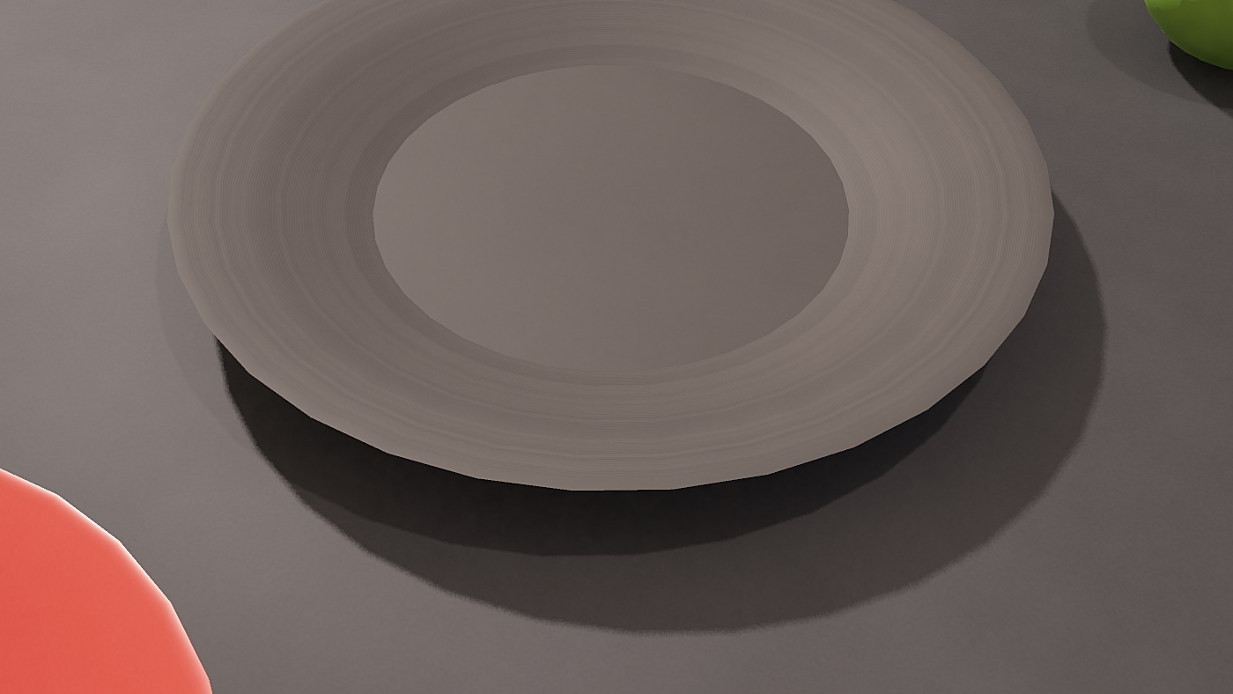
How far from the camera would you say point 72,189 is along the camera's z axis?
0.309 m

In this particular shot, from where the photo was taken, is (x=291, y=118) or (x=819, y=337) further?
(x=291, y=118)

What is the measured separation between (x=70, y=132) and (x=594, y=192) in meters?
0.144

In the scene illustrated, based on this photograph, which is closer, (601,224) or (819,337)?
(819,337)

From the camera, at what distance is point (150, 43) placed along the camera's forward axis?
0.356 metres

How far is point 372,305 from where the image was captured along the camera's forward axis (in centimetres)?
27.1

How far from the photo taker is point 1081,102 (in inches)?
13.36

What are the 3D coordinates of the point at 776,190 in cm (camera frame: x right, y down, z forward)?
(4.0, -3.9, 30.5)

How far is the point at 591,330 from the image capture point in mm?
271

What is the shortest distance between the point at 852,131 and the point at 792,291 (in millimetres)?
61

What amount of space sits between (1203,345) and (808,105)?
0.380ft

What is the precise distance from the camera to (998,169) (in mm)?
290

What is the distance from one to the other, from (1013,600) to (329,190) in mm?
181

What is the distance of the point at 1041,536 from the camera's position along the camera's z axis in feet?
0.782

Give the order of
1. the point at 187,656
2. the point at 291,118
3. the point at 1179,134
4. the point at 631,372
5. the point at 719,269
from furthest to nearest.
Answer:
the point at 1179,134 > the point at 291,118 > the point at 719,269 > the point at 631,372 > the point at 187,656

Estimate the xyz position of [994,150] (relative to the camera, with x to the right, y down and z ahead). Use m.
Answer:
(0.092, -0.048, 0.295)

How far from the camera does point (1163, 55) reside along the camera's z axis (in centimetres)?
35.6

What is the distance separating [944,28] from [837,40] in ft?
0.163

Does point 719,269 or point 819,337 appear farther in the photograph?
point 719,269

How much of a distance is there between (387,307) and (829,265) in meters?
0.102

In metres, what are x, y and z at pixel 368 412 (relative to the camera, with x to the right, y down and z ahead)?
(-0.048, 0.013, 0.235)

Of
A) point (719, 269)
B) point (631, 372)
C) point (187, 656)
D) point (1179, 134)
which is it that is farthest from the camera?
point (1179, 134)

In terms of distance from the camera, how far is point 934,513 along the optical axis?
0.794 feet
